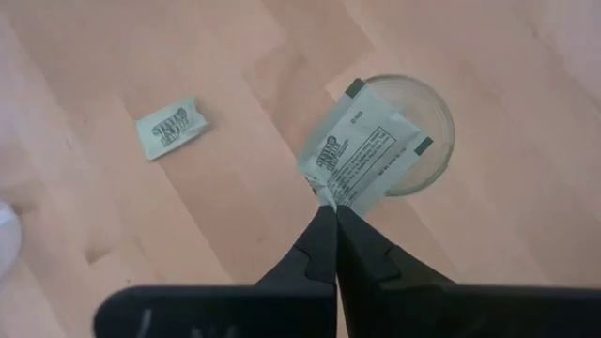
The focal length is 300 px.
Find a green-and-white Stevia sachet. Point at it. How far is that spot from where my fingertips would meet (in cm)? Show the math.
Where the fingertips would meet: pixel (329, 220), depth ≈ 10.9 cm
Green-and-white Stevia sachet: pixel (172, 126), depth ≈ 24.0 cm
Forward = object depth - fingertip depth = 24.0 - 10.9 = 13.1 cm
Right of the fingertips ≈ -11.2 cm
Down from the fingertips ≈ -5.2 cm
Distance = √(forward² + right² + down²) = √(13.1² + (-11.2)² + (-5.2)²) = 18.0 cm
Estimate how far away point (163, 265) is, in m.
0.237
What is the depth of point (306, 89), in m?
0.230
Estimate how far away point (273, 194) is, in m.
0.229
